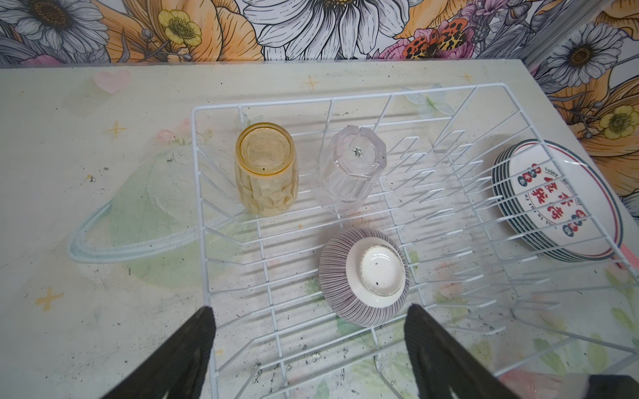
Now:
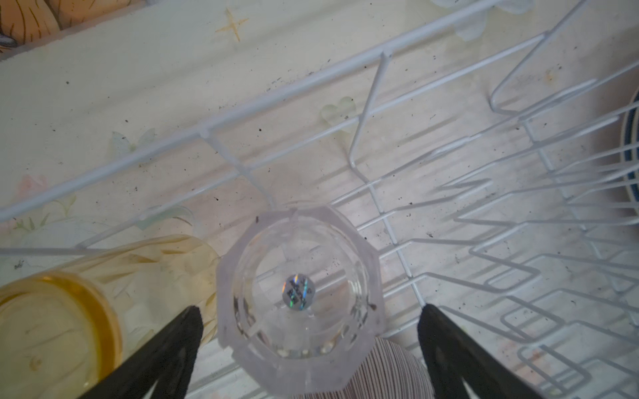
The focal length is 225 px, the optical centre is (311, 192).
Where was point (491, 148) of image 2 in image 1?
[433, 168]
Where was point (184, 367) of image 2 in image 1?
on the gripper
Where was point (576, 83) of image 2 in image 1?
[473, 150]
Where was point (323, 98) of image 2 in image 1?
[352, 125]
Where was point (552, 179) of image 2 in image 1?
[462, 189]
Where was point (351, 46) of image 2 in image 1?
[368, 106]
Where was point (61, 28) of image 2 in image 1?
[217, 60]
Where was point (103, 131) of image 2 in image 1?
[235, 109]
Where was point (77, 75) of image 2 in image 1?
[227, 81]
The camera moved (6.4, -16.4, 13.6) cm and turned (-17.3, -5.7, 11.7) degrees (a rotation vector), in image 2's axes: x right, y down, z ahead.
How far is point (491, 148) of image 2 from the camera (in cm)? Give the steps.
Match in image 1: (433, 168)
Lens distortion: small
Corrected for the turn = (433, 168) rotated by (17.3, 5.7, -11.7) degrees = (462, 59)
Disparity in y = 59 − 148 = -89 px
Pixels from centre = 59 − 192 = -133 px
Depth = (focal length × move down − pixels from centre × move ahead) ÷ disparity = (225 × (-16.4) − (-133) × 13.6) ÷ (-89) = (-3690 − (-1808.8)) ÷ (-89) = -1881.2 ÷ (-89) = 21.1 cm
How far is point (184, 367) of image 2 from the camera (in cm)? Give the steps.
Match in image 1: it moves with the camera, so can't triangulate
Estimated depth ≈ 8.3 cm
